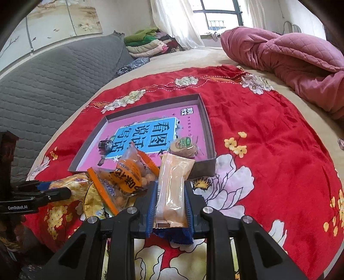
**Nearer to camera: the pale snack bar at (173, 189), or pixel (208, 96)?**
The pale snack bar at (173, 189).

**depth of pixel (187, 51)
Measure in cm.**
126.5 centimeters.

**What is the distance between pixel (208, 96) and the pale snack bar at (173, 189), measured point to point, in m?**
0.326 meters.

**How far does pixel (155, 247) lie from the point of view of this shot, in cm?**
12.9 centimeters.

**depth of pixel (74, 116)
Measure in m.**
0.610 meters.

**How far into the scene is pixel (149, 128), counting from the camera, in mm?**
310 millimeters.

